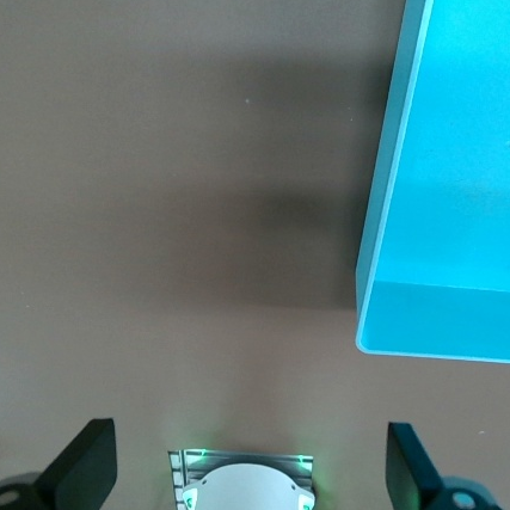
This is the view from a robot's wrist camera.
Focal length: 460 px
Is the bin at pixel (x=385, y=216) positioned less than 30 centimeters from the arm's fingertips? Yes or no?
Yes.

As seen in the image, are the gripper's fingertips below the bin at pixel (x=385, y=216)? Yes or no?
Yes.

